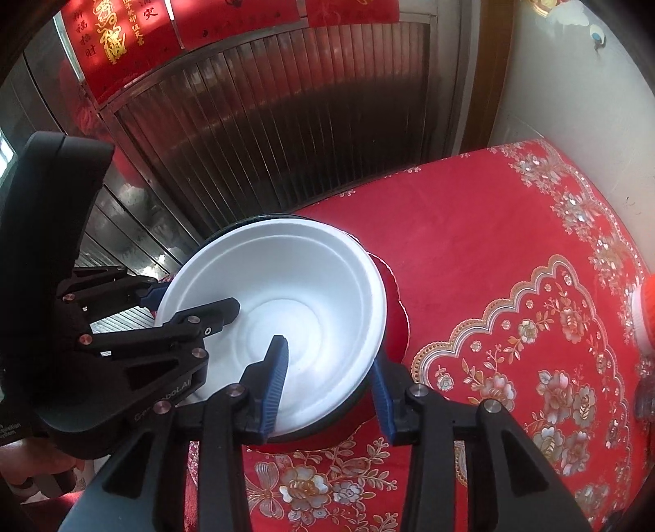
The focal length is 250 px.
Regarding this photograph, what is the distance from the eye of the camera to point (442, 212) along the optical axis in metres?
0.271

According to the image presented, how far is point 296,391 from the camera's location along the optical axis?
12.8cm

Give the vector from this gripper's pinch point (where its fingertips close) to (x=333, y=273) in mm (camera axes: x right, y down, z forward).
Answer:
(4, -38, 17)

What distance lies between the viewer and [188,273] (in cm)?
14.3

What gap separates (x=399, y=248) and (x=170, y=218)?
433 mm

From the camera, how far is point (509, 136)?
0.450 meters

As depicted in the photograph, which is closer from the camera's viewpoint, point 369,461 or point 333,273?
point 333,273

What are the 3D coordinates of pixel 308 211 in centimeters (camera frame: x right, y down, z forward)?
(-1.9, -7.9, 29.6)

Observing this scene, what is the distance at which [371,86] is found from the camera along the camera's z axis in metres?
0.375

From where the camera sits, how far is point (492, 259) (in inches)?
9.27

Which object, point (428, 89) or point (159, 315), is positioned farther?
point (428, 89)

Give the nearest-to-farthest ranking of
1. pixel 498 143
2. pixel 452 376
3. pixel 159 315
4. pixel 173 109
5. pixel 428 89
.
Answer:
pixel 159 315 → pixel 452 376 → pixel 173 109 → pixel 428 89 → pixel 498 143

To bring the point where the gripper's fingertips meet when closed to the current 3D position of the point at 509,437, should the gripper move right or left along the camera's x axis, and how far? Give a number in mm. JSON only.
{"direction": "right", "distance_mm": 55}

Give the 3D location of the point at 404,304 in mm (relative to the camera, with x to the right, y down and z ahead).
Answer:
(75, 26, 230)

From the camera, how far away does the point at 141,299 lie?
0.401 feet

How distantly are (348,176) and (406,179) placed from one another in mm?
285

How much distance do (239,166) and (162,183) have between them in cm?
15.2

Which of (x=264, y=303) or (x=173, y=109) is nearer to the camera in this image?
(x=264, y=303)

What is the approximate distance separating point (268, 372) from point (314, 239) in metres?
0.083

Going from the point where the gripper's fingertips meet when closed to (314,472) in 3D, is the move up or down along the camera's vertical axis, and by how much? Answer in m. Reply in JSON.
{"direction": "down", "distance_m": 0.133}

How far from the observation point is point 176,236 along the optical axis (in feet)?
1.543

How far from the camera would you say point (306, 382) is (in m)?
0.133

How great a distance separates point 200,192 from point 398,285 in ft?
1.331

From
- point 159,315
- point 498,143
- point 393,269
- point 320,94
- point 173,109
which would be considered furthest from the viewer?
point 498,143

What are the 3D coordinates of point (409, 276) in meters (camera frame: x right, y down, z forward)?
(0.084, -0.001, 0.242)

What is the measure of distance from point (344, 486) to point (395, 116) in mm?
619

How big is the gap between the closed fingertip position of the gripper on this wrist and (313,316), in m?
0.030
